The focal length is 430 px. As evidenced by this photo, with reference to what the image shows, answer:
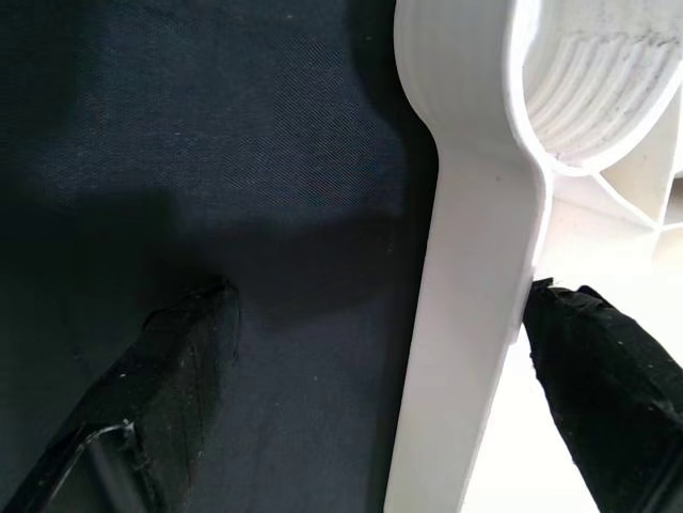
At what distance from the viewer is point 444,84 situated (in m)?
0.085

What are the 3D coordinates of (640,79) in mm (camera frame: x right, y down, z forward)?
(68, -39, 97)

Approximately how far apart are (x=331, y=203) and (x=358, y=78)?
0.031 m

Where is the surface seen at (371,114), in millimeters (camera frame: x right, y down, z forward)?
(7, -34, 106)

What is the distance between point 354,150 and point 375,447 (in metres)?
0.123

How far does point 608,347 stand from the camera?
0.235 feet

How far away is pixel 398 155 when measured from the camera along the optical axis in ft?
0.378

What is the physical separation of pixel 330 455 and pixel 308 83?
132 mm

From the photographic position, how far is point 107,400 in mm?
61

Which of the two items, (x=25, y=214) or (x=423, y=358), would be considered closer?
(x=25, y=214)

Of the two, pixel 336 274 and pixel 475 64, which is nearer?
pixel 475 64

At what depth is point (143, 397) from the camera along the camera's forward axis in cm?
6.1

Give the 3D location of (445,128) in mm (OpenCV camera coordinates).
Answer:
(24, -28, 99)

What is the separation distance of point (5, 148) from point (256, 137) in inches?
1.86

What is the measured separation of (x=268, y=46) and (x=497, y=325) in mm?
80

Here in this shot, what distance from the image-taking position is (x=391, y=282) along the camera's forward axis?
0.451ft

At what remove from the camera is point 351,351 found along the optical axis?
0.471 ft

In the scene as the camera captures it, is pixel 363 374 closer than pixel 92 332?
No

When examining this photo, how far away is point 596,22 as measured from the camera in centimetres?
10.1

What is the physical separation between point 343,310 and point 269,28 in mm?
80

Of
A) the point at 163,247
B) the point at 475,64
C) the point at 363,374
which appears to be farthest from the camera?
the point at 363,374

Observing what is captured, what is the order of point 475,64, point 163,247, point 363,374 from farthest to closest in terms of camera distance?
point 363,374, point 163,247, point 475,64

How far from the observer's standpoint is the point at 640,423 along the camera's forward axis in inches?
2.46
